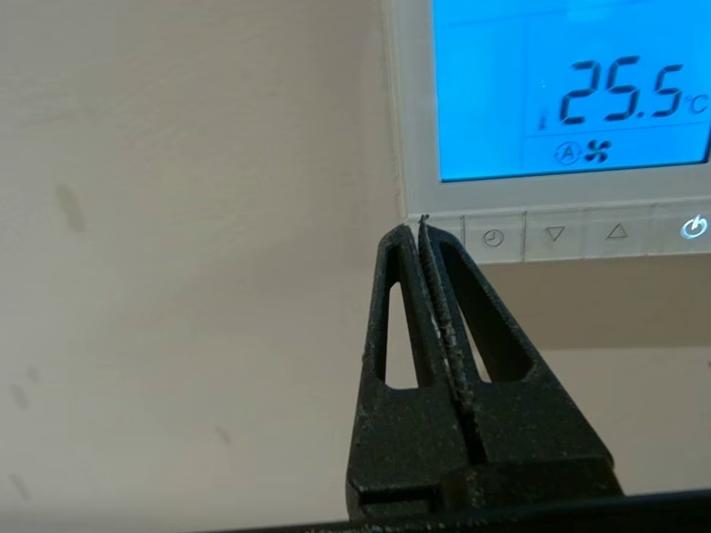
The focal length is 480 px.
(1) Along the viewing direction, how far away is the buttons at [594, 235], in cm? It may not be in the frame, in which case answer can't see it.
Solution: 12
